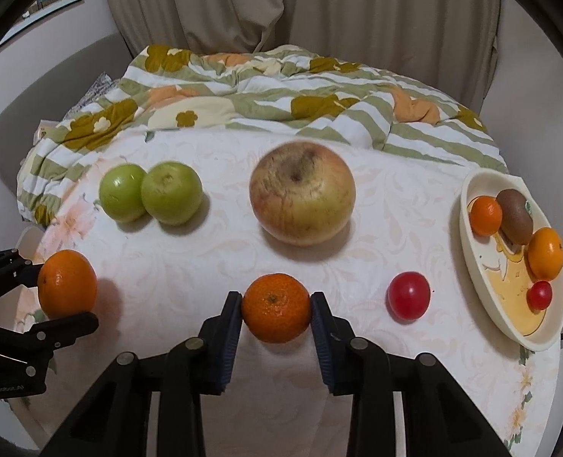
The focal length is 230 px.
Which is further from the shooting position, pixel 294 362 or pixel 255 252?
pixel 255 252

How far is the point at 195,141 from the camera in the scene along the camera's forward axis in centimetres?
25.7

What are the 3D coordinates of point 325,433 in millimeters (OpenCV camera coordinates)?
(29, 127, 101)

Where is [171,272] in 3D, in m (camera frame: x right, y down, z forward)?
(-0.086, 0.034, 0.166)

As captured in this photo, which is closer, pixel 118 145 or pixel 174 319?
pixel 174 319

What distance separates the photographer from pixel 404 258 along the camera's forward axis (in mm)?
167

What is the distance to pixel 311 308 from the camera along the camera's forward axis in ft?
0.359

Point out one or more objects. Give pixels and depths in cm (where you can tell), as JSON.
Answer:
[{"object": "large yellowish apple", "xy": [302, 198], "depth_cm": 13.2}, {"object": "red tomato", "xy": [408, 295], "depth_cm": 12.8}, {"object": "cream plate", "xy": [476, 270]}, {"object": "flowered blanket", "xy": [274, 91], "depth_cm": 64.7}, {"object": "table", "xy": [198, 255], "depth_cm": 17.4}, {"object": "kiwi", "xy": [514, 216]}]

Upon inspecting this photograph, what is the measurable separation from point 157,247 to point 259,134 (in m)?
0.168

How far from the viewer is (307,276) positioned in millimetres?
162

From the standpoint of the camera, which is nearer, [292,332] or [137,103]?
[292,332]

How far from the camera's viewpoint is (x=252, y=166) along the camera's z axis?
0.226 meters

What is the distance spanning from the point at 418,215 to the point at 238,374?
7.74 inches

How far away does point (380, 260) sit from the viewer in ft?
0.548

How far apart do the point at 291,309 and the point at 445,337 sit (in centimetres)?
12.9

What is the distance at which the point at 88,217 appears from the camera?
0.203m

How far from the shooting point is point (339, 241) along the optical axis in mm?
177

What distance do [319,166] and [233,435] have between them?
17.9 cm
